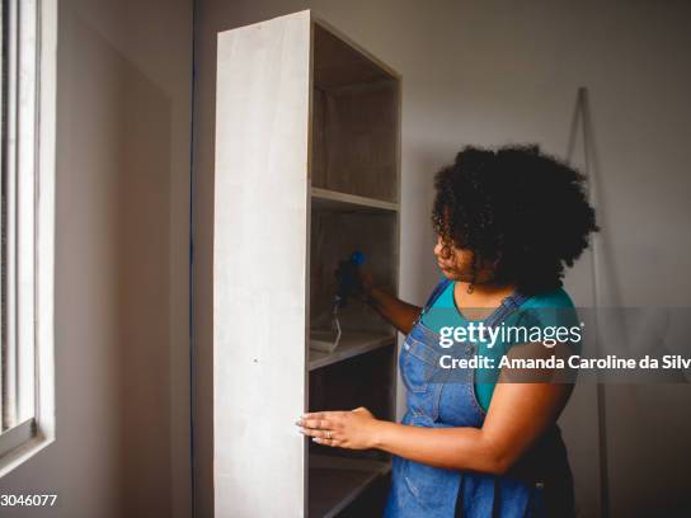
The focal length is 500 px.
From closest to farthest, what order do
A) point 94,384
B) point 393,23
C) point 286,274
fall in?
1. point 286,274
2. point 94,384
3. point 393,23

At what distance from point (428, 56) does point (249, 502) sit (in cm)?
153

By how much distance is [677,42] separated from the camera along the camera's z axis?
1.54 meters

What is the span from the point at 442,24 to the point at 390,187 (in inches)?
26.1

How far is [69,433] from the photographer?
1.34m

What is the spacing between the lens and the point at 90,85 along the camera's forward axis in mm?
1386

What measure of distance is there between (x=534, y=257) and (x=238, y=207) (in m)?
0.67

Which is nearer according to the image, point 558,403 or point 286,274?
point 558,403

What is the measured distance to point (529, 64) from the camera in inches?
66.3

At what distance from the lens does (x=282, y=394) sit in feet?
3.69

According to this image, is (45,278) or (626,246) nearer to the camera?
(45,278)

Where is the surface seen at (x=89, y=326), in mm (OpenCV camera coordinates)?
(-712, 189, 1409)

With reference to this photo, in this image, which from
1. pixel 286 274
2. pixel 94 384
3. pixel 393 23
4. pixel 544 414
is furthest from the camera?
pixel 393 23

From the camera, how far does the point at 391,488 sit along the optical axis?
1.25m

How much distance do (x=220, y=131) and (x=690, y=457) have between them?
5.61 ft

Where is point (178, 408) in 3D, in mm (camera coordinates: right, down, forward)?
(-634, 567, 1918)

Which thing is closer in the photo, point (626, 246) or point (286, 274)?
point (286, 274)

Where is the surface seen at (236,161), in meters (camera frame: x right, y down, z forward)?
(-0.25, -0.23, 1.17)

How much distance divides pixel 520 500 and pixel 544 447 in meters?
0.13

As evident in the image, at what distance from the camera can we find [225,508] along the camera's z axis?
119 centimetres

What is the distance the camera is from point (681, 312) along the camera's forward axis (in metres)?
1.56

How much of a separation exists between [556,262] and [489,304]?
17cm

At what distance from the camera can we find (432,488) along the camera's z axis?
111 cm
